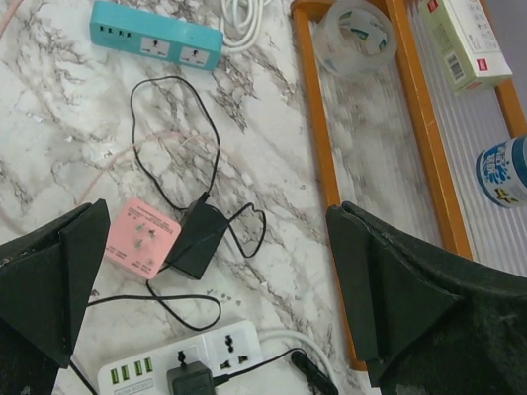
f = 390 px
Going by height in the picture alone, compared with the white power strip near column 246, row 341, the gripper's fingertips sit higher.
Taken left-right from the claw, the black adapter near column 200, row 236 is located 3 cm to the left.
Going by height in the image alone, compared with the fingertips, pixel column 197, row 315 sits lower.
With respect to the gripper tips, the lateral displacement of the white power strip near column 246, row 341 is 2 cm to the right.
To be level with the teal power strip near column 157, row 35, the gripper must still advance 33 cm.
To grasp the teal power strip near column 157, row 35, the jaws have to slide left.
